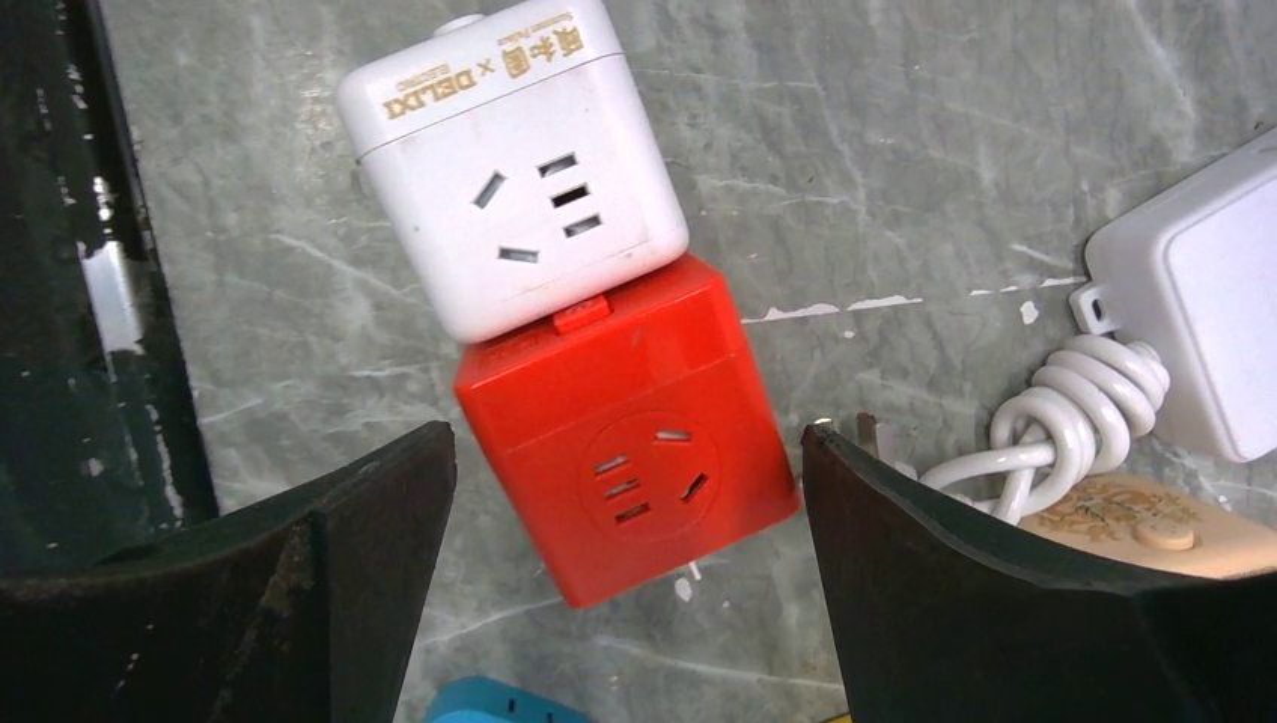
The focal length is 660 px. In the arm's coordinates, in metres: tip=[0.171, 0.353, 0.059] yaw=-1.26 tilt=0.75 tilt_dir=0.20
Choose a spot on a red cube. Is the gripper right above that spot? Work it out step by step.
Red cube: pixel (613, 395)
Spot straight below the gripper: (625, 440)
Error right in the picture ≈ -0.003 m
Error up in the picture ≈ 0.014 m
Picture right, in the arm's axes = (cos(yaw), sin(yaw)) = (cos(-1.26), sin(-1.26)) = (0.306, -0.952)
Picture up, in the arm's axes = (-sin(yaw), cos(yaw)) = (0.952, 0.306)
Move = error right × picture right + error up × picture up = -0.003 × (0.306, -0.952) + 0.014 × (0.952, 0.306) = (0.012, 0.007) m
New position = tip + move = (0.171, 0.353) + (0.012, 0.007) = (0.183, 0.360) m
Distance to move = √(0.012² + 0.007²) = 0.014 m
Lined up (within 0.02 m)? 0.014 < 0.02, so yes
